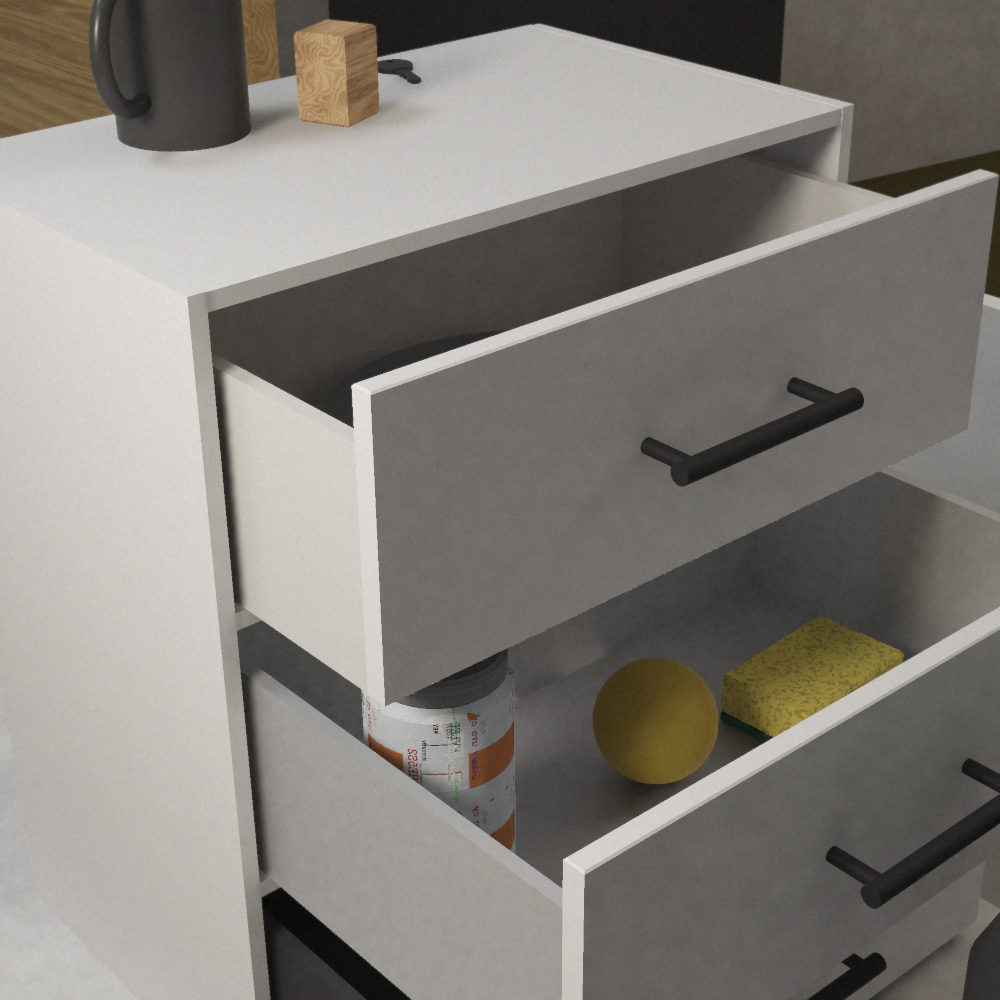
Input: Report the depth value at the ball at (655,720). (Unit: metres) Format: JSON
Output: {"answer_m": 0.925}
Input: the depth at the key at (399,69) (metres)? Format: JSON
Output: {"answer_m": 1.060}
Input: Which has the larger distance to the camera, point (218,48) or point (764,2)? Format: JSON
Output: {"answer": "point (764,2)"}
Input: how far is it point (764,2) to the block at (337,72)
(Unit: metres) Format: JSON
Output: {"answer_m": 2.723}
Input: Please tell me the depth of point (939,418) as seen from the camera. (Unit: metres) Format: JSON
Output: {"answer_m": 0.964}
Input: Checking: how far is the block at (337,72) from my camera right now (metres)? Format: JSON
Output: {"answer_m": 0.951}
Input: At what distance from the camera does the sponge at (801,677) appear (metres)? Format: JSON
Output: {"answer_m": 0.997}
Input: i need the depth for point (342,277)
(Unit: metres) Format: JSON
Output: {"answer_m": 1.000}
